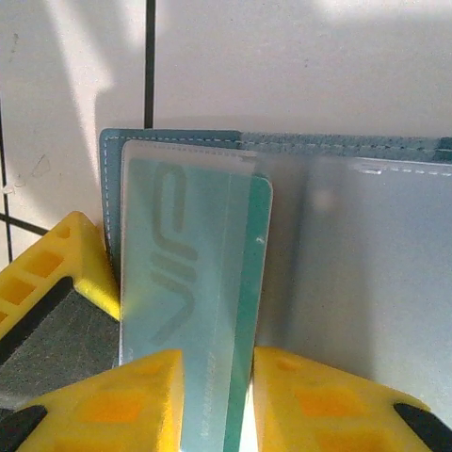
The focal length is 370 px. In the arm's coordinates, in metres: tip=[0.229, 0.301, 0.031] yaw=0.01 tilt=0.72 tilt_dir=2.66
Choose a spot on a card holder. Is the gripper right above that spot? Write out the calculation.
Card holder: pixel (359, 273)
Going straight down, the gripper lands at: (224, 361)
Offset right in the image ≈ 0.029 m
Offset up in the image ≈ 0.025 m
Image right, in the arm's axes = (cos(yaw), sin(yaw)) = (cos(0.01), sin(0.01)) = (1.000, 0.010)
Image up, in the arm's axes = (-sin(yaw), cos(yaw)) = (-0.010, 1.000)
Move = offset right · image right + offset up · image up = 0.029 · (1.000, 0.010) + 0.025 · (-0.010, 1.000) = (0.029, 0.025) m
Target = tip + move = (0.229, 0.301) + (0.029, 0.025) = (0.258, 0.326) m
Length of the move = √(0.029² + 0.025²) = 0.038 m
Lined up (within 0.02 m)? 0.038 ≥ 0.02, so no
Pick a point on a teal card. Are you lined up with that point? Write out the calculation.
Teal card: pixel (189, 273)
Going straight down, the gripper lands at: (224, 361)
Offset right in the image ≈ -0.010 m
Offset up in the image ≈ 0.022 m
Image right, in the arm's axes = (cos(yaw), sin(yaw)) = (cos(0.01), sin(0.01)) = (1.000, 0.010)
Image up, in the arm's axes = (-sin(yaw), cos(yaw)) = (-0.010, 1.000)
Move = offset right · image right + offset up · image up = -0.010 · (1.000, 0.010) + 0.022 · (-0.010, 1.000) = (-0.010, 0.022) m
Target = tip + move = (0.229, 0.301) + (-0.010, 0.022) = (0.219, 0.323) m
Length of the move = √((-0.010)² + 0.022²) = 0.024 m
Lined up (within 0.02 m)? 0.024 ≥ 0.02, so no
